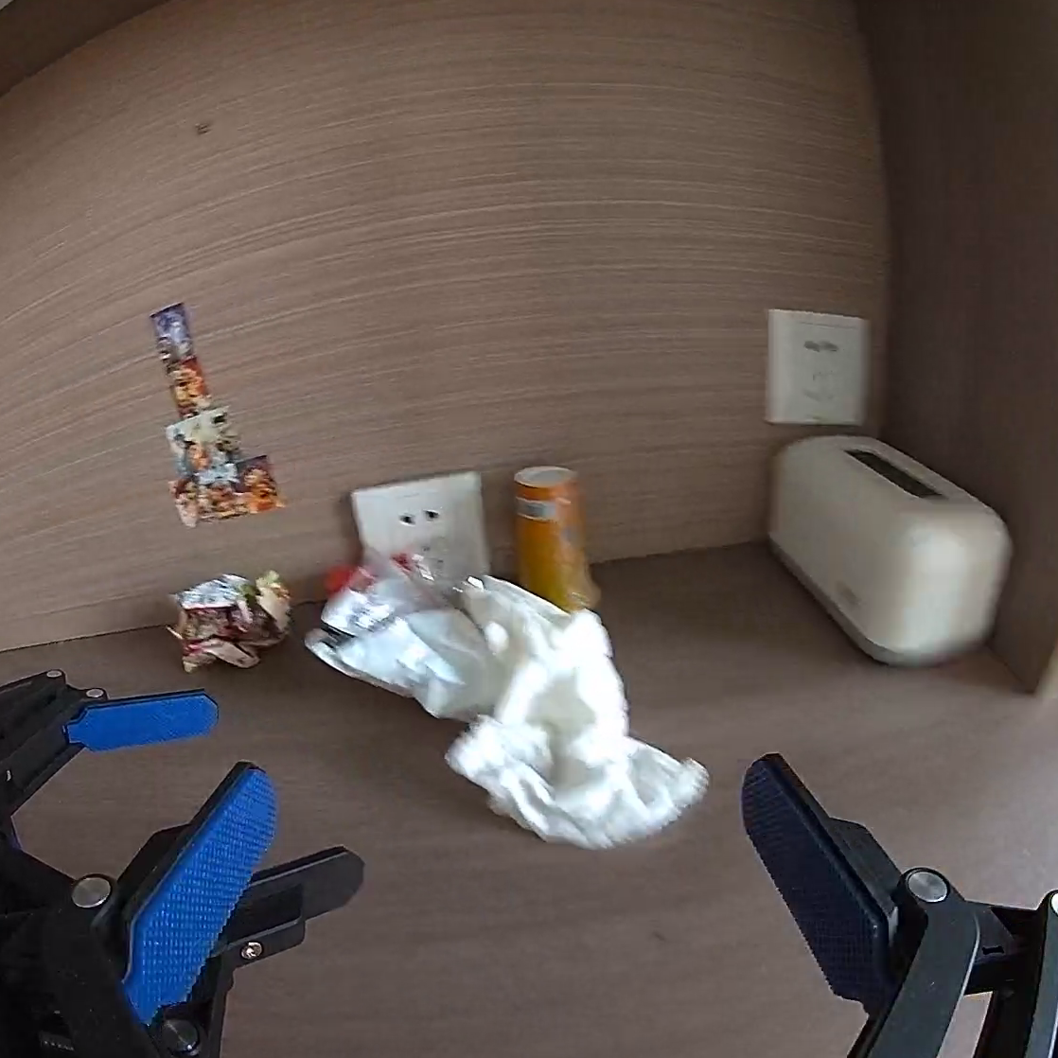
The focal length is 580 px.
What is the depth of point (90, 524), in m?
0.379
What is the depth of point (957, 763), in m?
0.230
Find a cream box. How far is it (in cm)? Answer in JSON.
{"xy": [887, 564], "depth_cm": 27.5}
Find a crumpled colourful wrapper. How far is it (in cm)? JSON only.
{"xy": [228, 616], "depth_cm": 34.6}
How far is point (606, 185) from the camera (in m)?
0.291
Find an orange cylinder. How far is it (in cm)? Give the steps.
Position in the image: (553, 534)
Endpoints: (514, 546), (584, 533)
Apparent size = √((584 - 514)² + (546 - 533)²) = 71 px
Physical size ≈ 4.6 cm
Depth = focal length · physical size / apparent size = 580 · 4.6 / 71 = 37.6 cm
